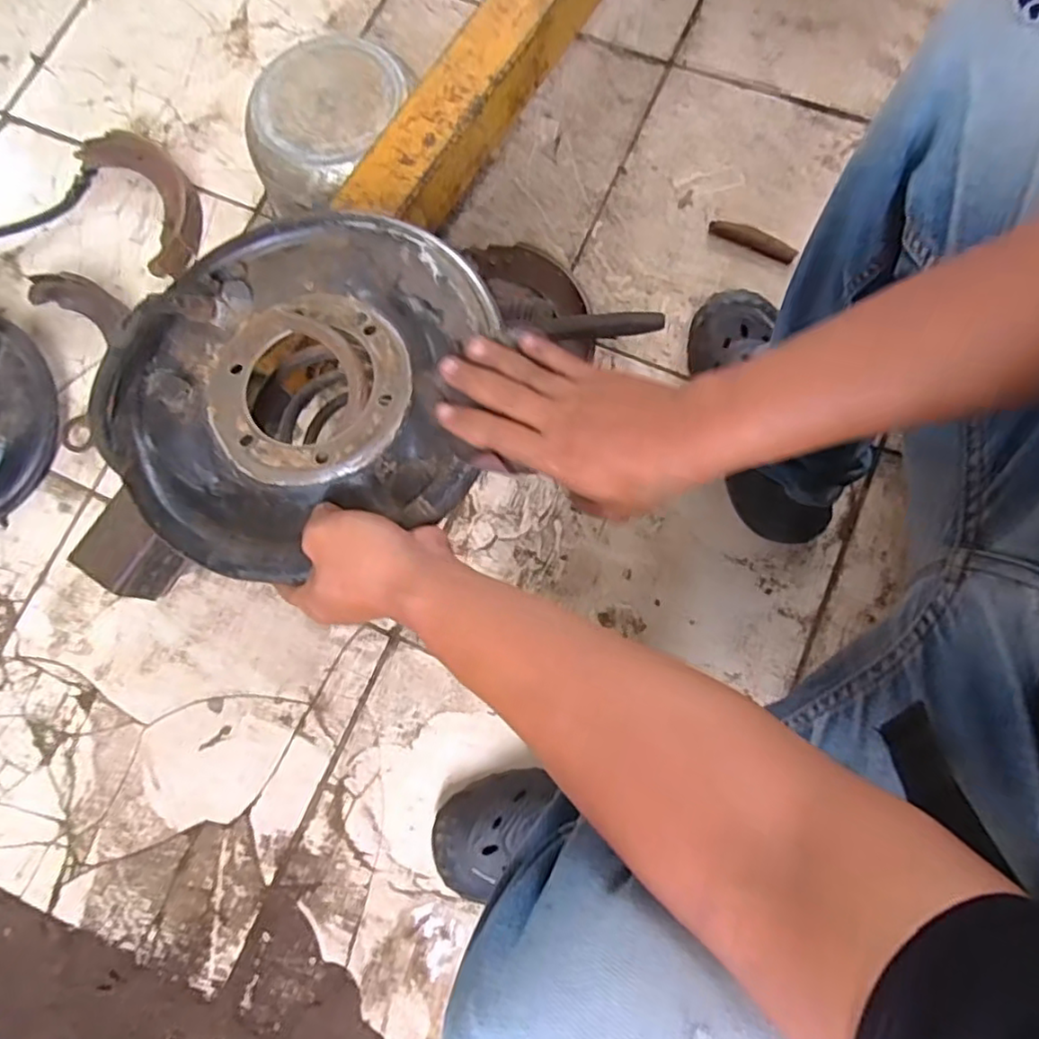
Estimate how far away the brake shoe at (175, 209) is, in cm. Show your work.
Opposite edges: (93, 138), (181, 274)
True span across the view ~ 20.7 cm
Span in pixels = sqrt((181 - 93)**2 + (274 - 138)**2) = 162 px
Focal length ~ 650 px
Distance from the camera = focal length * true span / span in pixels = 650 * 20.7 / 162 = 83.1 cm
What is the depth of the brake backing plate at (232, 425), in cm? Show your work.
Opposite edges: (117, 333), (495, 330)
True span across the view ~ 25.5 cm
Span in pixels = sqrt((495 - 117)**2 + (333 - 330)**2) = 378 px
Distance from the camera = focal length * true span / span in pixels = 650 * 25.5 / 378 = 43.8 cm
